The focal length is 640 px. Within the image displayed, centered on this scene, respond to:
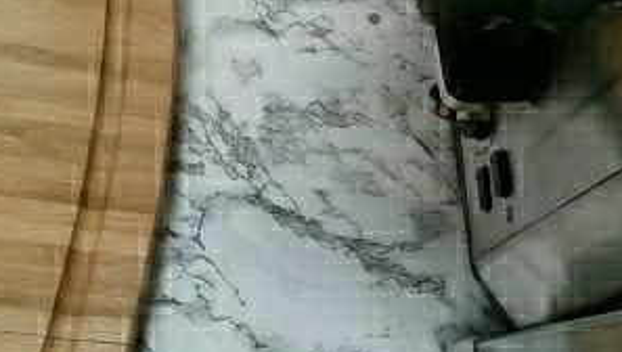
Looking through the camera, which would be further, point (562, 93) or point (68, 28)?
point (68, 28)

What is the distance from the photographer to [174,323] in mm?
241

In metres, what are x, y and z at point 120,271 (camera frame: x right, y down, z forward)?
(-0.064, 0.032, 0.228)

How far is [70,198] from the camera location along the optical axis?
9.23 inches

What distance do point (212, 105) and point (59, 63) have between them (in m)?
0.058

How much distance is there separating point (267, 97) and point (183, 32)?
4.6cm

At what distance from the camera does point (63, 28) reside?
25.5 centimetres

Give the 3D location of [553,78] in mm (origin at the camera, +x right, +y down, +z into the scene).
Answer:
(68, -27, 176)

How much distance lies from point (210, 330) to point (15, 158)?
0.298 feet

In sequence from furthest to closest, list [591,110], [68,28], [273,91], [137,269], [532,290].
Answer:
[273,91] → [68,28] → [137,269] → [532,290] → [591,110]

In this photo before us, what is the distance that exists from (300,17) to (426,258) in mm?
121

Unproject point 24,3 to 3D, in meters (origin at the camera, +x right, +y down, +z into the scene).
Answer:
(-0.109, -0.066, 0.257)

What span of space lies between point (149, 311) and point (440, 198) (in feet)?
0.400

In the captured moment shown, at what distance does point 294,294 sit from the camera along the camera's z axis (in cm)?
24.9

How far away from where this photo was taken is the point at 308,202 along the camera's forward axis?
0.262 metres

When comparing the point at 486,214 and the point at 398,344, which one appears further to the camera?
the point at 398,344

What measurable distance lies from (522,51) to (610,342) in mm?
85

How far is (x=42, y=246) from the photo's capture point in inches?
8.98

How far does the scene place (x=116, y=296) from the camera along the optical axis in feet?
0.737

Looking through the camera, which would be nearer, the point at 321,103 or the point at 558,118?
the point at 558,118

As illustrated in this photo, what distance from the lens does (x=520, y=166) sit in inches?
7.71

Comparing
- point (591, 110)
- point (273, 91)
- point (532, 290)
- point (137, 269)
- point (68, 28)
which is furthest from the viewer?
point (273, 91)

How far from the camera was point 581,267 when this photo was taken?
0.176 metres
